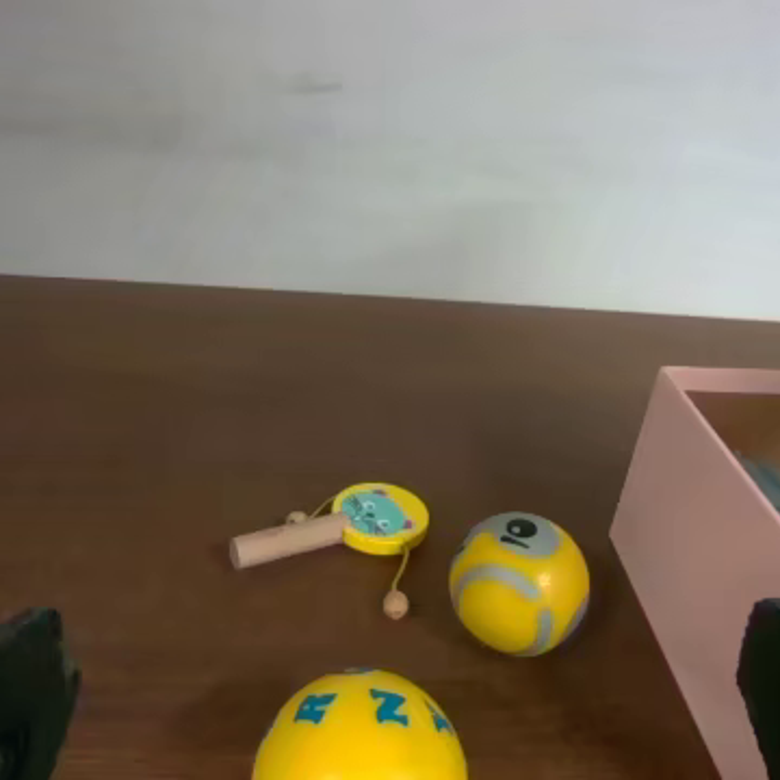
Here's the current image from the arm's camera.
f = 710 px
In gripper-forward terms, how far away is the wooden stick from the tips, in centimeters? Format: JSON
=> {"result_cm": 19.0}
In gripper-forward terms, how far away is the lettered ball located at [521, 575] from the tips, in centimeters? Format: JSON
=> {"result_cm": 14.3}
Looking at the gripper, is the lettered ball located at [521, 575] off to its left or its right? Format: JSON
=> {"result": "right"}
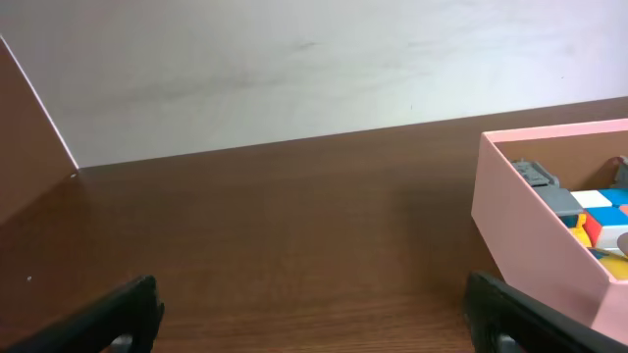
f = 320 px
In gripper-forward terms, how far away is the cube located at [606, 220] from the tips, in centimeters? Format: JSON
=> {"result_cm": 14.7}
Looking at the gripper, is the cube located at [606, 220] off to its left or its right? Format: JSON
=> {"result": "right"}
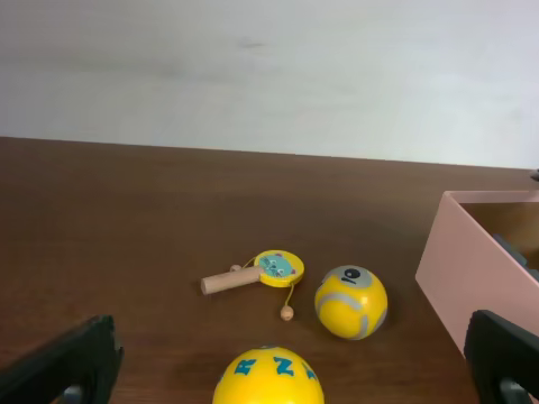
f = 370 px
In gripper-forward terms, how far away is the wooden stick located at [226, 281] from the tips, in centimeters? Format: JSON
=> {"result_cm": 19.2}
Looking at the gripper, is the lettered ball located at [352, 297] off to its left or its right? Format: JSON
=> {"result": "right"}
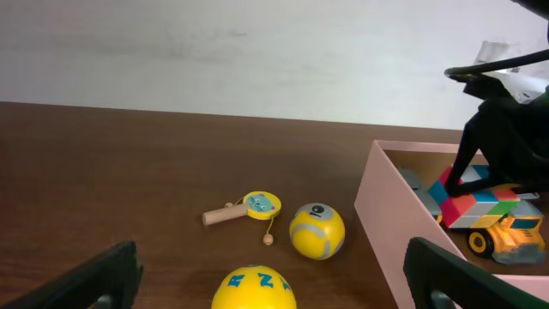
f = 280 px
In gripper-forward terms, how far away is the lettered ball located at [317, 227] from the tips, in centimeters? Format: JSON
=> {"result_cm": 14.3}
Looking at the gripper, is the lettered ball located at [317, 227] off to its left or its right? Format: JSON
=> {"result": "right"}
